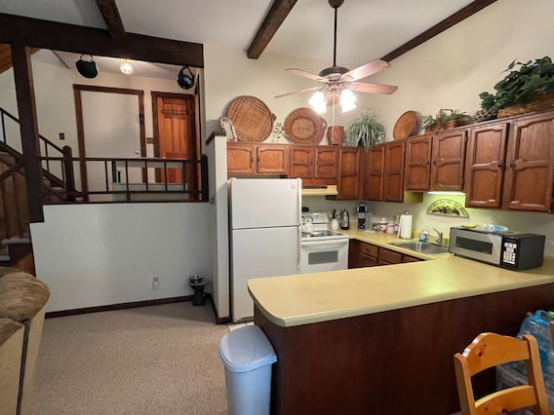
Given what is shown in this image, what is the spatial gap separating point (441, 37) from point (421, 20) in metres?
0.29

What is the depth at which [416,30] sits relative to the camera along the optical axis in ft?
10.5

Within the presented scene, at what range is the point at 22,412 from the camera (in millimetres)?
1365

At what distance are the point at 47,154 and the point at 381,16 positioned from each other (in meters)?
5.06

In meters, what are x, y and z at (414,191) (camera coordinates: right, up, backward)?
(1.52, 0.17, -3.19)

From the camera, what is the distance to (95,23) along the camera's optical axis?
9.67 feet

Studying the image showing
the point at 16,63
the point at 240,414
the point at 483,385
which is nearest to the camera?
the point at 240,414

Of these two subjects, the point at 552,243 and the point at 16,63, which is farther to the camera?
the point at 16,63

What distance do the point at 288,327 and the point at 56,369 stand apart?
221cm

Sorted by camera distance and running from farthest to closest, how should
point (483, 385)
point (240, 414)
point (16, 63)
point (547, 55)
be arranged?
point (16, 63), point (547, 55), point (483, 385), point (240, 414)

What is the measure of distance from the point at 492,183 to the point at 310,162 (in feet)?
6.28

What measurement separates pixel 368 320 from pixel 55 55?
5.47 metres

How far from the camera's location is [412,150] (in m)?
3.16

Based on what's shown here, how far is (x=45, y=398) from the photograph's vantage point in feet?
6.27

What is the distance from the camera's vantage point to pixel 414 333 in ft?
5.33

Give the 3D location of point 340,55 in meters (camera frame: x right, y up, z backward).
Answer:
(0.82, 1.98, -3.74)

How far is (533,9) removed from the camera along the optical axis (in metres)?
2.37

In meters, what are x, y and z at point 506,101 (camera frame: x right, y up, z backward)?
(1.76, 0.81, -2.25)

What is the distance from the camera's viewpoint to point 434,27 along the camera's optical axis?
311 centimetres

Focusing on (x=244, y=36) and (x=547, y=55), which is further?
(x=244, y=36)

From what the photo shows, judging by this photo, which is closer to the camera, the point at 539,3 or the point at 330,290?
the point at 330,290

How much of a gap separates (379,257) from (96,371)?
290 centimetres

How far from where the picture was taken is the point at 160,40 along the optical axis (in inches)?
128
